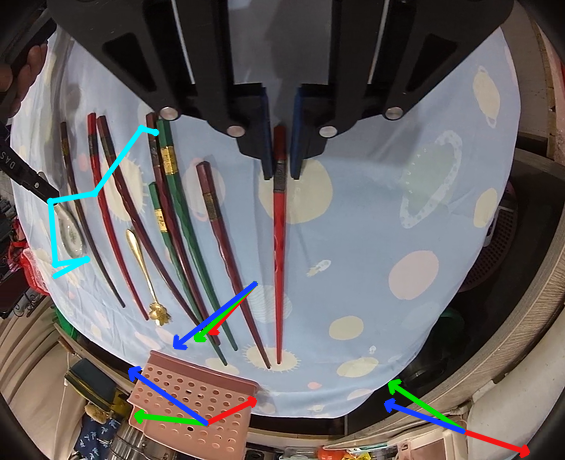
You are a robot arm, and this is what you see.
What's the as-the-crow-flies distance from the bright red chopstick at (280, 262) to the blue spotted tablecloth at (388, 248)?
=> Around 79 millimetres.
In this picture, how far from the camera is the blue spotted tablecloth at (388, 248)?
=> Around 142 millimetres.
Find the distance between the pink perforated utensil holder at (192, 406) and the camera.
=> Around 209 millimetres.
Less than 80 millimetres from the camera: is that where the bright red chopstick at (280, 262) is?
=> No.
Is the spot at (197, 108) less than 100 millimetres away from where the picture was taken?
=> Yes.
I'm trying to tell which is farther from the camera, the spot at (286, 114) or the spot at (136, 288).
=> The spot at (136, 288).
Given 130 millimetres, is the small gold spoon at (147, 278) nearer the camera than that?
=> No.
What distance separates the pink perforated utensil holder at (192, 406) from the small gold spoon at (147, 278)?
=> Around 196 millimetres.
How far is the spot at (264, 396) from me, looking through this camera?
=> Around 285 millimetres.
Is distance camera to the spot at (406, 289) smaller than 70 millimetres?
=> No.
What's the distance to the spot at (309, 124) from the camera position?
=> Around 78 millimetres.
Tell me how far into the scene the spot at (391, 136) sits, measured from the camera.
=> Around 108 millimetres.
